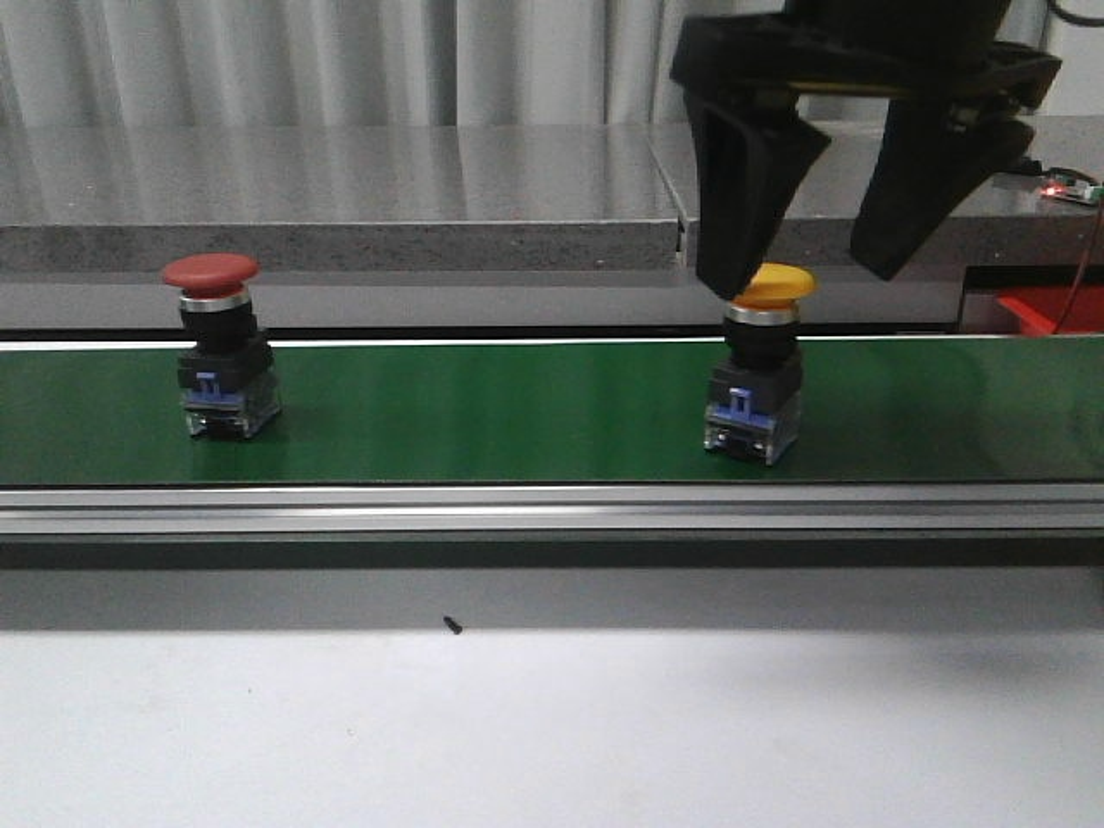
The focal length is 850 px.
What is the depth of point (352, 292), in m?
0.686
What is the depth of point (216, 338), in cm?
37.1
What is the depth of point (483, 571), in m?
0.398
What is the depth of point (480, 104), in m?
1.222
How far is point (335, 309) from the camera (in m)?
0.690
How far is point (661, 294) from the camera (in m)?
0.679
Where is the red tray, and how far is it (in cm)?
(1035, 306), 66.1 cm
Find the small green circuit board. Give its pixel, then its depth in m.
(1058, 180), 0.662 m
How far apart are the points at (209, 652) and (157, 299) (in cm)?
43.5
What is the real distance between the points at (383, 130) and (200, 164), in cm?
31.3
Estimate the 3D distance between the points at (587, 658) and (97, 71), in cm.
137.3
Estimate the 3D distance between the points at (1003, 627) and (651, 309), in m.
0.388
